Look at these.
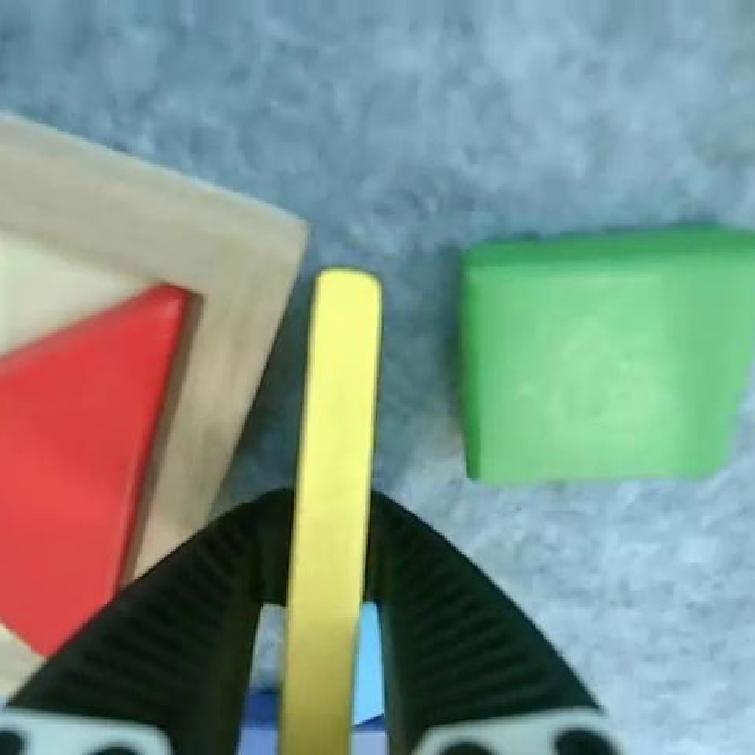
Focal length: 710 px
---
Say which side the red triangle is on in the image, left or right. left
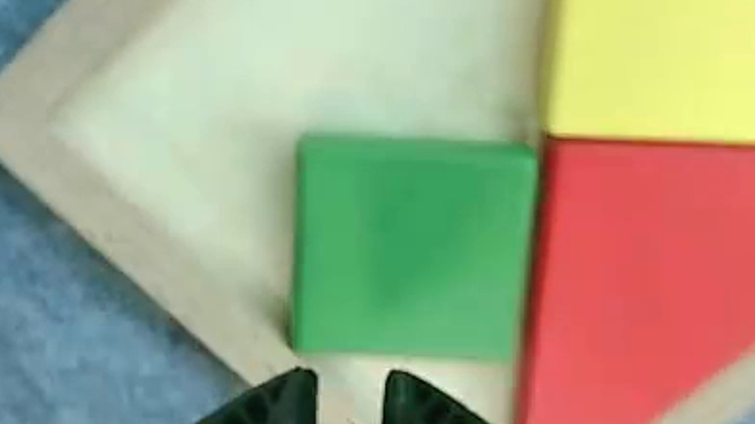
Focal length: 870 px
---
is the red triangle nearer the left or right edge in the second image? right
